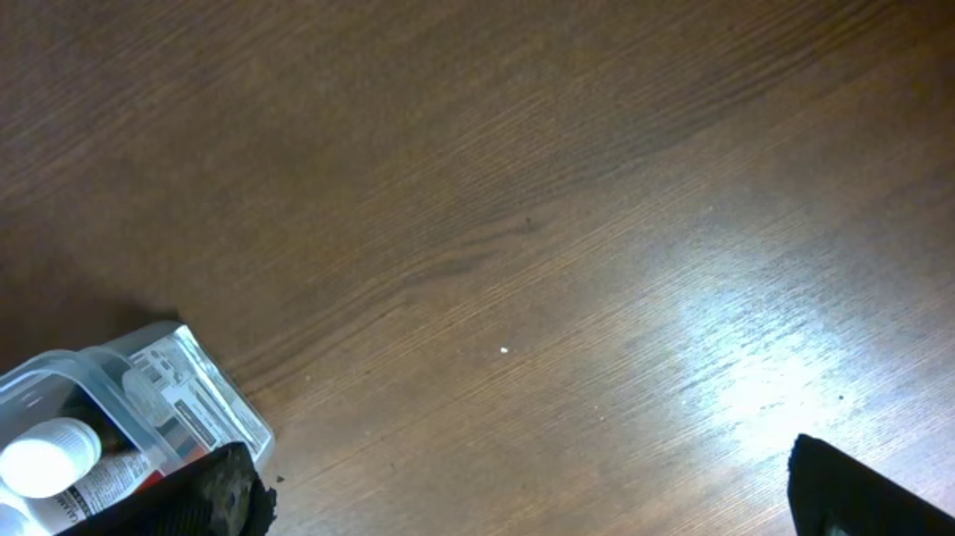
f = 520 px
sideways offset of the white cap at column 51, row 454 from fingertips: Left: 0.196m.
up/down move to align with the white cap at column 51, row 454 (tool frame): Down: 0.088m.
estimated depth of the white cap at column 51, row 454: 0.221m.
